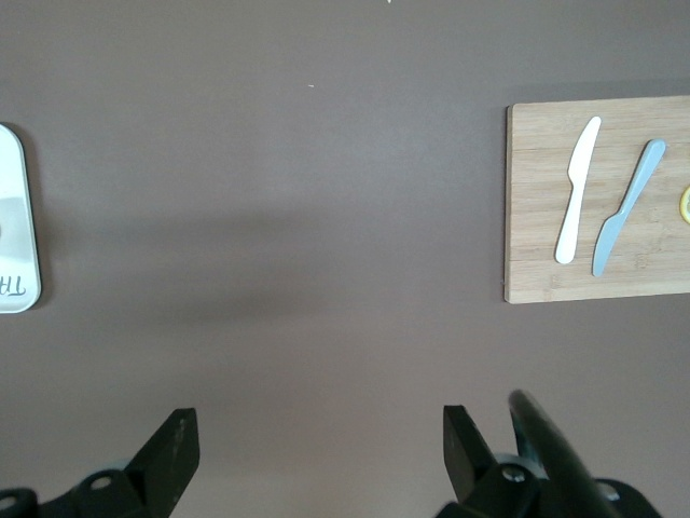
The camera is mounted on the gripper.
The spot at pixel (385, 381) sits 54.3 cm from the camera.
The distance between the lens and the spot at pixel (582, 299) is 53.4 cm.
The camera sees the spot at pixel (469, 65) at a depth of 47.6 cm.
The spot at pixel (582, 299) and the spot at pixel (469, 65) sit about 32.4 cm from each other.
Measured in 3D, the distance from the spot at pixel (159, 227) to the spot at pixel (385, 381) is 34.1 cm.
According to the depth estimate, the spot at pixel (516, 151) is 48.5 cm from the camera.
